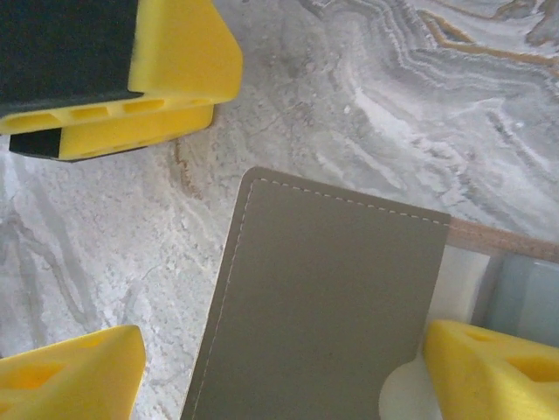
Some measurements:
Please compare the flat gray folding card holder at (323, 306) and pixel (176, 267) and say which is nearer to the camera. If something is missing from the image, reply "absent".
the flat gray folding card holder at (323, 306)
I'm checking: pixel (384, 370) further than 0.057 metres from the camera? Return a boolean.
true
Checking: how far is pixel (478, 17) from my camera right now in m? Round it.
0.11 metres
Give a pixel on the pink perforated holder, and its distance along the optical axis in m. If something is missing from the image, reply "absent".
absent
